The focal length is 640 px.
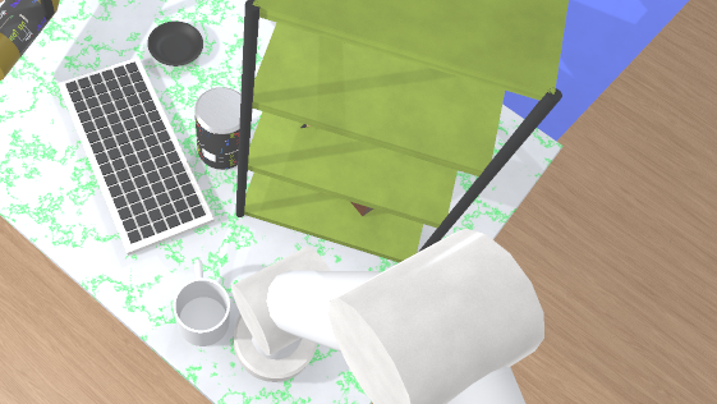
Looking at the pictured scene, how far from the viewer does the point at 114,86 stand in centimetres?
93.6

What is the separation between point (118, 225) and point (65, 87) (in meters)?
0.24

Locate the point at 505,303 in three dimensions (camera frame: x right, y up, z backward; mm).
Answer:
(77, -54, -349)

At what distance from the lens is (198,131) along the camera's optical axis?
0.86 metres

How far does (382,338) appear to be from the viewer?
0.33m

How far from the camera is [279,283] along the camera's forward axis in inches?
23.81

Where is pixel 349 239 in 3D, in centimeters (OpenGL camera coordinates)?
(-1.4, -5.4, -91.0)

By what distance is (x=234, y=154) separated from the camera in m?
0.90

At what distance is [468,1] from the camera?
1.884 feet

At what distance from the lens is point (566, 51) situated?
4.193 feet

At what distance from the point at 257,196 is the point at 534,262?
125.5 centimetres

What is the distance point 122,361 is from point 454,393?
1.46 metres

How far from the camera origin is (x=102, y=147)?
0.89 m

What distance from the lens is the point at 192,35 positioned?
1.01m

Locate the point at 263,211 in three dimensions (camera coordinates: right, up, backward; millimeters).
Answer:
(-136, -14, -902)
